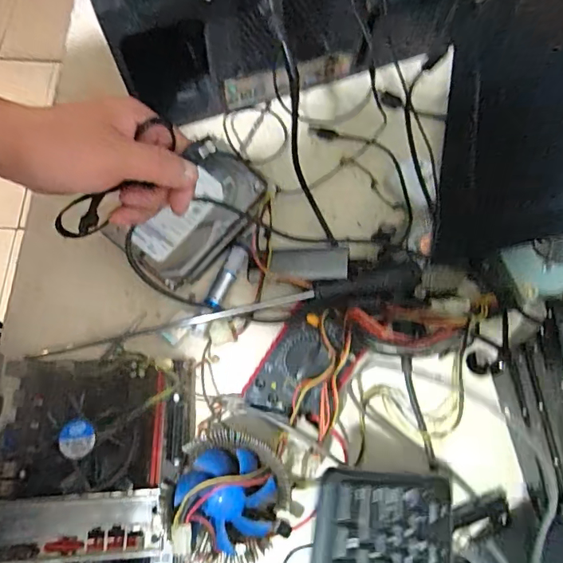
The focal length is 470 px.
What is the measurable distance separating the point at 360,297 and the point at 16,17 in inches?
70.16

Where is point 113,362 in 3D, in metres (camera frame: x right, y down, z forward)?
(-0.165, 0.080, 0.459)

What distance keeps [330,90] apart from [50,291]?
0.403m

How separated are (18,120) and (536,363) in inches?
16.55

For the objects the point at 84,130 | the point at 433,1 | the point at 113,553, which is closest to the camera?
the point at 84,130

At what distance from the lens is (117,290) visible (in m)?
0.499

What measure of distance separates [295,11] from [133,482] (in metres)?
0.454

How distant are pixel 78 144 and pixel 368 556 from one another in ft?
1.110

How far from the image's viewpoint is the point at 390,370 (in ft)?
1.531

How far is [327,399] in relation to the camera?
424mm

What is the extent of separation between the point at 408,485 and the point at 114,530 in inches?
9.85

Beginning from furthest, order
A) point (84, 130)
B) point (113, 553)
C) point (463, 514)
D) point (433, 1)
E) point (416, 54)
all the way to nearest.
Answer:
point (416, 54), point (433, 1), point (463, 514), point (113, 553), point (84, 130)

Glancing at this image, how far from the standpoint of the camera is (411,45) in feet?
1.809

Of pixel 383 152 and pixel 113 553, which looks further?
pixel 383 152

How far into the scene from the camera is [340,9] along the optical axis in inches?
18.49

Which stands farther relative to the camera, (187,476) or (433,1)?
(433,1)

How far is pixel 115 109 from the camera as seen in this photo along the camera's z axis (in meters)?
0.274

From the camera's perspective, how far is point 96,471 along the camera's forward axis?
0.398 m

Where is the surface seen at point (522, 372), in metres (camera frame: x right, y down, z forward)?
(0.213, 0.080, 0.411)

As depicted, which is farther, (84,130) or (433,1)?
(433,1)

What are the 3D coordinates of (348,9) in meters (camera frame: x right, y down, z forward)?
(0.068, -0.276, 0.472)

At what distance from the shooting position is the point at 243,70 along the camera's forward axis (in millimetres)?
512

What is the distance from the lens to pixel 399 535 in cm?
35.9
